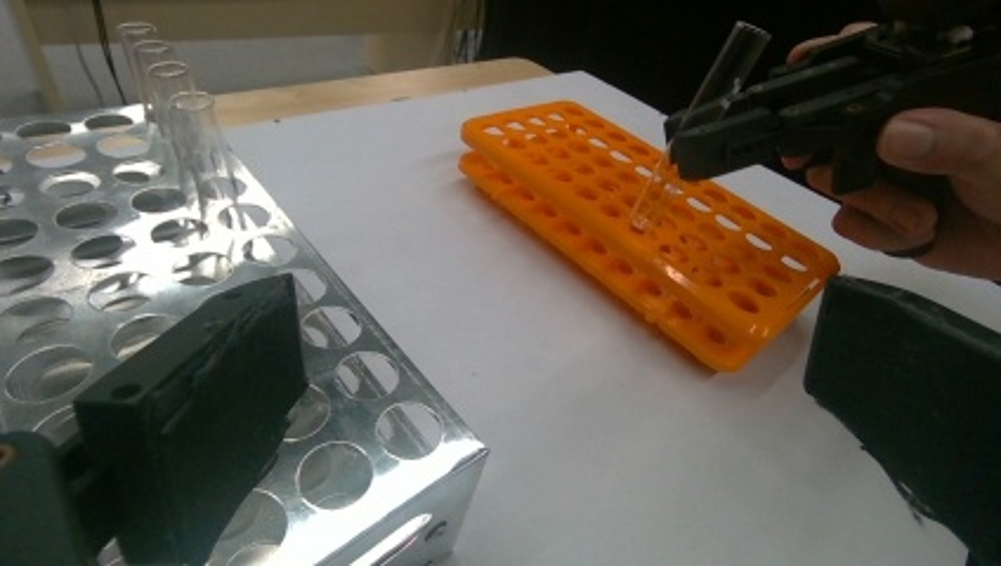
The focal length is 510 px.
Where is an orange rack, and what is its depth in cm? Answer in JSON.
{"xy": [718, 272], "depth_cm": 28.4}
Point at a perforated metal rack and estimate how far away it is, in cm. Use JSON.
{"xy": [119, 253], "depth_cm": 17.6}
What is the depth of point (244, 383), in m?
0.07
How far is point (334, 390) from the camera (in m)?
0.15
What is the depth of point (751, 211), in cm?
34.5
